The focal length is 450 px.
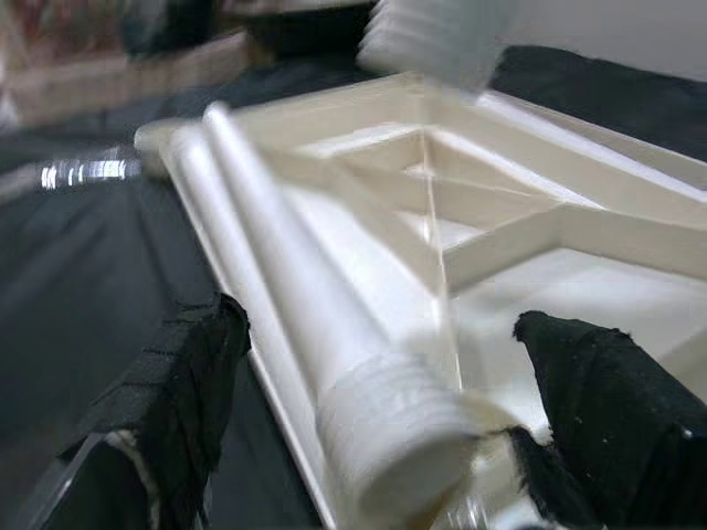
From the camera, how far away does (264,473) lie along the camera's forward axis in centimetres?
19.4

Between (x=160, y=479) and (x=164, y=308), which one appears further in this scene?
(x=164, y=308)

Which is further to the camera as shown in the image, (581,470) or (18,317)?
(18,317)

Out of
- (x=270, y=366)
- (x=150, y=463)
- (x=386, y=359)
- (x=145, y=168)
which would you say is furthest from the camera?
(x=145, y=168)

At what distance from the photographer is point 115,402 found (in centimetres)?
6.3

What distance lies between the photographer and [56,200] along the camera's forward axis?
42.5 centimetres

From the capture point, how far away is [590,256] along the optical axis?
29.0 centimetres

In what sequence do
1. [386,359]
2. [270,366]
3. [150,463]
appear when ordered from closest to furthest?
[150,463]
[386,359]
[270,366]

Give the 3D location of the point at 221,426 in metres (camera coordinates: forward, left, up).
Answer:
(0.087, 0.026, -0.031)

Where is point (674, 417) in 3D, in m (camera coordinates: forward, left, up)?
(0.060, -0.043, -0.020)

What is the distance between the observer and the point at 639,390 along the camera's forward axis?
67mm

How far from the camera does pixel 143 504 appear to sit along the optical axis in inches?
2.42

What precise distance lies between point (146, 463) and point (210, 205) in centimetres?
26.3

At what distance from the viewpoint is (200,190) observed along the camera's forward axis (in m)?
0.33

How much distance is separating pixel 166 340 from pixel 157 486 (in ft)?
0.07

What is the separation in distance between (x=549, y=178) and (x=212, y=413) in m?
0.35

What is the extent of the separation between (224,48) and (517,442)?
3.680ft

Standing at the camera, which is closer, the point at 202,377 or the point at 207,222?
the point at 202,377

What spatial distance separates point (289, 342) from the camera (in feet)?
0.64

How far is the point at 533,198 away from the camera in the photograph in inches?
11.91

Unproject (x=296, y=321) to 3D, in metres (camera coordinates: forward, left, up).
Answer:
(0.190, 0.025, -0.023)

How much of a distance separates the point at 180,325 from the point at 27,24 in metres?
1.13

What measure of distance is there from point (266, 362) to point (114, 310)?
14.7cm
